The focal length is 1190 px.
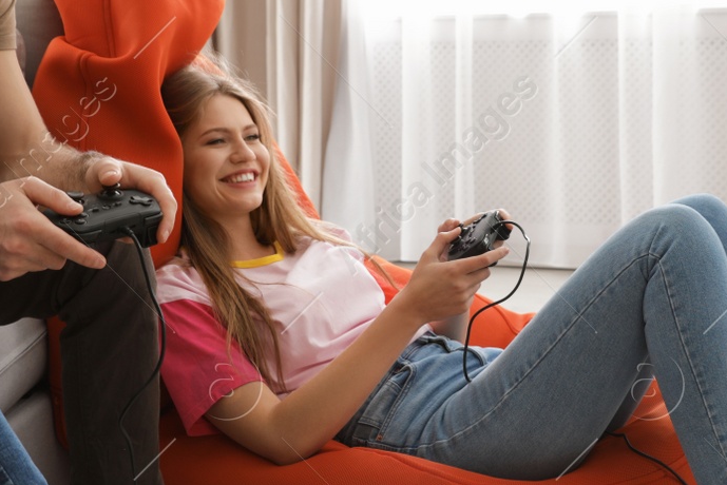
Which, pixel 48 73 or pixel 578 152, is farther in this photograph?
pixel 578 152

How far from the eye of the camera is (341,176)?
348cm

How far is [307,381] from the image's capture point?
4.92 ft

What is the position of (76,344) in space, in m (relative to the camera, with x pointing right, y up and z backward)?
(-0.32, -0.11, -1.35)

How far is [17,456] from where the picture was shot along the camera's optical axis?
1.04 m

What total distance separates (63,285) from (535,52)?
2.15 metres

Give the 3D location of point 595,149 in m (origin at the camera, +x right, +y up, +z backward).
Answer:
(0.65, 0.26, -3.28)

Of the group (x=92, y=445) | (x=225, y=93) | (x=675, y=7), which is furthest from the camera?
(x=675, y=7)

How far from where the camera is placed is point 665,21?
3.07 metres

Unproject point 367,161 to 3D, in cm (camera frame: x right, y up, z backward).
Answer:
(1, 24, -345)

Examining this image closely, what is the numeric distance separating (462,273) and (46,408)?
22.8 inches

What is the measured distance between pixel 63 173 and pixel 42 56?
41 centimetres

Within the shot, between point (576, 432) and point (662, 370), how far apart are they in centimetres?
13

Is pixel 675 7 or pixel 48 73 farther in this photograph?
pixel 675 7

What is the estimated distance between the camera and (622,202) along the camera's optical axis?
10.6 feet

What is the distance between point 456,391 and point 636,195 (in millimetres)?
1819

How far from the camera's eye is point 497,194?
11.2 feet

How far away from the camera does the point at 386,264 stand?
187 cm

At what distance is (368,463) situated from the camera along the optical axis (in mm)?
1439

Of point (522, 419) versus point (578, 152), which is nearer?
point (522, 419)

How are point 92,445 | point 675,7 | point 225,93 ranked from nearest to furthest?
point 92,445
point 225,93
point 675,7

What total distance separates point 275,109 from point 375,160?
0.33 meters

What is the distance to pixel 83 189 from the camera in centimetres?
143
